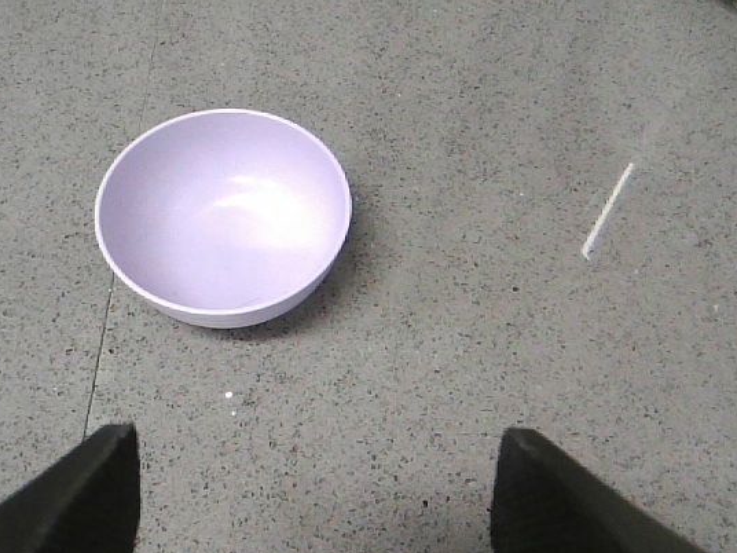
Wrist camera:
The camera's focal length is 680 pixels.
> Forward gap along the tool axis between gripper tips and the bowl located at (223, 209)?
11.8 inches
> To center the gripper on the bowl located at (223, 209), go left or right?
left
